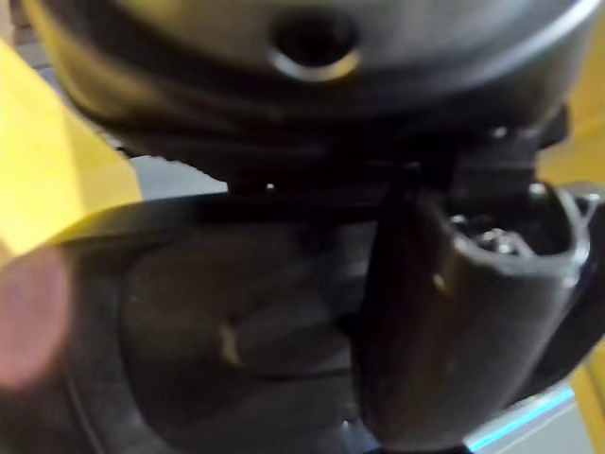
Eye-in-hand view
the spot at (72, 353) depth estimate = 64 millimetres
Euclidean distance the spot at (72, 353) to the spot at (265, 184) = 58 millimetres
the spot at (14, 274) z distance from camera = 61 millimetres
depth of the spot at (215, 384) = 74 millimetres
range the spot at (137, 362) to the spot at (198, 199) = 43 millimetres
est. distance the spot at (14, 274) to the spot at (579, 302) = 134 millimetres
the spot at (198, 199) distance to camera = 77 millimetres
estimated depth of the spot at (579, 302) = 72 millimetres
